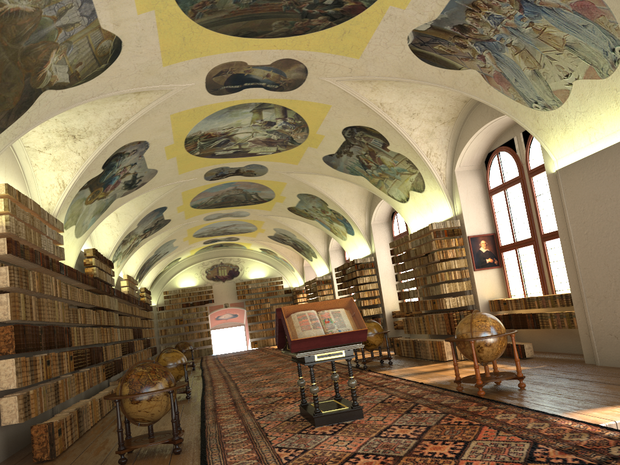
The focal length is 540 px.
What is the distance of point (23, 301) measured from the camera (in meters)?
9.50

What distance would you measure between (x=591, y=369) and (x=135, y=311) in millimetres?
21228

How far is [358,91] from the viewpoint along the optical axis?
1343 cm

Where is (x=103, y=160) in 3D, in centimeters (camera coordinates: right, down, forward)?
(-523, -210, 1357)

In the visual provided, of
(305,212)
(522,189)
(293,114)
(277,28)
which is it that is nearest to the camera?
(277,28)

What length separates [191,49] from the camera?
10.8 meters

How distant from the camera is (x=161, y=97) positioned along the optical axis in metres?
12.3

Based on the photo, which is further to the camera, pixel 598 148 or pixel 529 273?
pixel 529 273

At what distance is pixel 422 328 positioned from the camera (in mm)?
16590

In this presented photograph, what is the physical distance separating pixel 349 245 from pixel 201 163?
9524 millimetres

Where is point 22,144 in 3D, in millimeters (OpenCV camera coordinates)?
(-6477, -2228, 12102)

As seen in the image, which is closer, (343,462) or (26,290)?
(343,462)

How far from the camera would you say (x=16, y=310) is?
9.15 meters

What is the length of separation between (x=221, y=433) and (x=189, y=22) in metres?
7.32

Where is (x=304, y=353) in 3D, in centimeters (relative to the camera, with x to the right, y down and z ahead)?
(-8, 173, 841)

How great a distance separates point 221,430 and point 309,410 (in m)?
1.63

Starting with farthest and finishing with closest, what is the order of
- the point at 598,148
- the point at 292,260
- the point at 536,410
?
1. the point at 292,260
2. the point at 598,148
3. the point at 536,410

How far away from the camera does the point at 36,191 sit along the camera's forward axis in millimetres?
13033

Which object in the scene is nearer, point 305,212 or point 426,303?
point 426,303

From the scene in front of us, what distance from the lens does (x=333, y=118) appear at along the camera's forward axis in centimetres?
1514

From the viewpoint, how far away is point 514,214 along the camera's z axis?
1432 centimetres

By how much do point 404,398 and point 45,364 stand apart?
6897 millimetres

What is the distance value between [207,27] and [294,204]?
15009mm
